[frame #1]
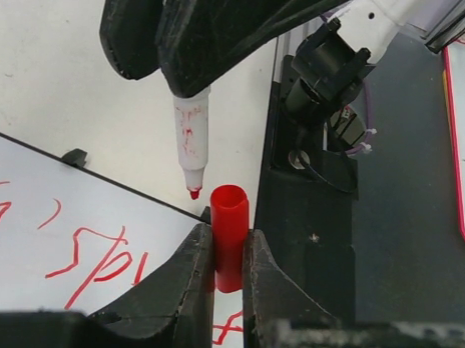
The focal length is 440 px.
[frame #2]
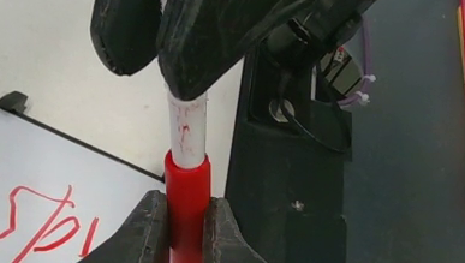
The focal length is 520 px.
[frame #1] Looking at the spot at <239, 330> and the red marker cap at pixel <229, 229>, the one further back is the spot at <239, 330>.
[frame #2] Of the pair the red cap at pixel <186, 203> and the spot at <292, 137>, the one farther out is the spot at <292, 137>.
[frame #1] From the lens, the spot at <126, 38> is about 3.7 in away.
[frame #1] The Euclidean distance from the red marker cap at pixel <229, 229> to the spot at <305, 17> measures 2.4 in.
